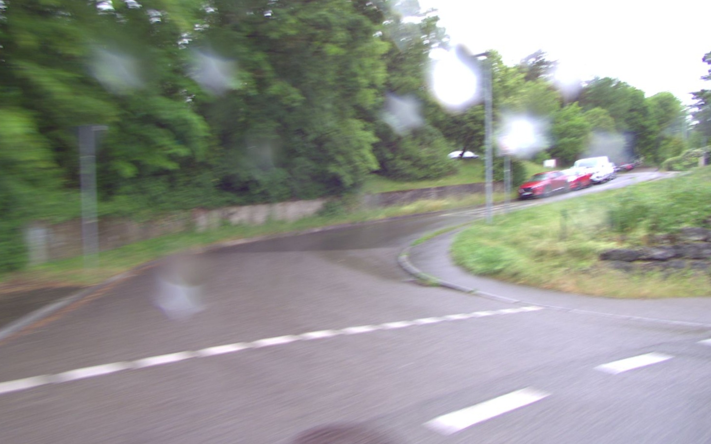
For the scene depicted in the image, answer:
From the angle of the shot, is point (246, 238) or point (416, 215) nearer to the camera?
point (246, 238)

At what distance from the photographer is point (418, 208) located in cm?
2746

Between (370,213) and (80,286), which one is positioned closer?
(80,286)

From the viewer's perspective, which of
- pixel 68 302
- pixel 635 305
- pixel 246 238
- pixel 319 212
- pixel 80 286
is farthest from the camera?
pixel 319 212

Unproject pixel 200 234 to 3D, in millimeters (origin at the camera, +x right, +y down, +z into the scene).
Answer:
(-5545, 411, 16900)

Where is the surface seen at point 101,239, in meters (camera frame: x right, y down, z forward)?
(-6.93, 0.47, 12.67)

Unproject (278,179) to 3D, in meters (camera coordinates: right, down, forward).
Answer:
(-3.63, -1.90, 22.36)

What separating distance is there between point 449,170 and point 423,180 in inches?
116

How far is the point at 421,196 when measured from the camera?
1117 inches

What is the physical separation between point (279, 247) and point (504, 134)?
9.78m

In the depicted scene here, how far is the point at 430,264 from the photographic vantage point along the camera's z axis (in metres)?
13.2

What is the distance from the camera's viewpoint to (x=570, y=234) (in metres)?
12.9

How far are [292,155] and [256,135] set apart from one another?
472 cm

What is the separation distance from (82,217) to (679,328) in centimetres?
1286

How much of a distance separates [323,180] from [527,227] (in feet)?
47.9

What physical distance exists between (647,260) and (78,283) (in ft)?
41.7

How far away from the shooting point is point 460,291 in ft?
34.5

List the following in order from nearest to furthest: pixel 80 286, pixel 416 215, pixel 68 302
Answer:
pixel 68 302, pixel 80 286, pixel 416 215

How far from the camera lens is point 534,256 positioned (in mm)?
12652

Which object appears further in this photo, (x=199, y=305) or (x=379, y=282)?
(x=379, y=282)

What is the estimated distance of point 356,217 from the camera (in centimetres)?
2456

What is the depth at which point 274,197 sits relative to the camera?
2258 cm

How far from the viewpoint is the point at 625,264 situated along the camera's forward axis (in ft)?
39.1
